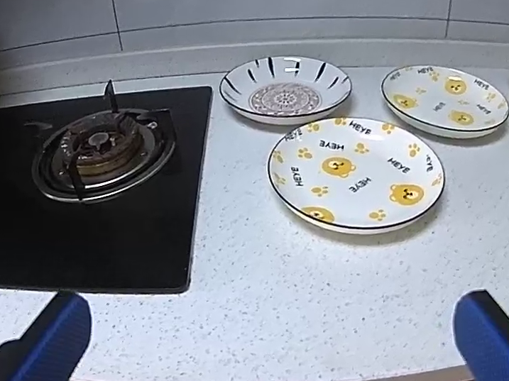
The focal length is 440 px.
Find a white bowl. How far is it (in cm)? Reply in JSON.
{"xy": [273, 89], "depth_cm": 76.5}
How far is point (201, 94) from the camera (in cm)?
72.8
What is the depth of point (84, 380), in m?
0.34
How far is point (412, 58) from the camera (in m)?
0.82
